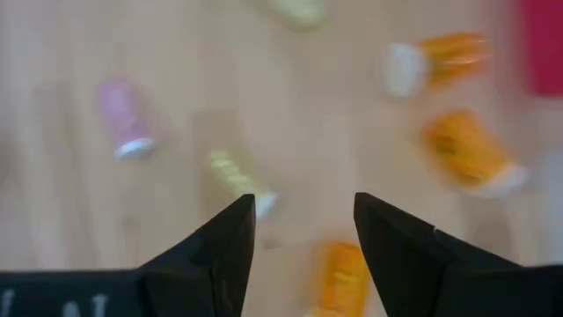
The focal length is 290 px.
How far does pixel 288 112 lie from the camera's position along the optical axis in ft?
0.84

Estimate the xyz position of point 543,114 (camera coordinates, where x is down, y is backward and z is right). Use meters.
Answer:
(-0.044, -0.270, 0.254)

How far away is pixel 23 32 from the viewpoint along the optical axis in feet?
0.80

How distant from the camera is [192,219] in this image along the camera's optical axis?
0.26 meters

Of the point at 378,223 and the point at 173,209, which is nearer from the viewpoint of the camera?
the point at 378,223

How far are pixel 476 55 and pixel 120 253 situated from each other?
35.0 cm

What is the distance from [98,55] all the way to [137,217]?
0.15 metres

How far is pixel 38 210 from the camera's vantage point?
248 mm

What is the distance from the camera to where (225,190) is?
0.838ft

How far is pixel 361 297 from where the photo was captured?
234mm

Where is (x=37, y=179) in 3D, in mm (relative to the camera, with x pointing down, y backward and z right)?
(17, -248, -215)

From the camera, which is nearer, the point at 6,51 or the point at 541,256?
the point at 6,51

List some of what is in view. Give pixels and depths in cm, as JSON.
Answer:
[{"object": "yellow bottle", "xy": [237, 180], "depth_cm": 25.6}]

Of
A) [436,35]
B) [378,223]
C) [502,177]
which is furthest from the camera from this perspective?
[436,35]

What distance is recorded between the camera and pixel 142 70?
0.25 meters

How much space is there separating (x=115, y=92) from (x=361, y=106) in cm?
22.1

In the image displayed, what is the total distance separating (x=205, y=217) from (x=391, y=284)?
204 mm

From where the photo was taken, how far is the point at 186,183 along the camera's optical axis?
25.4cm
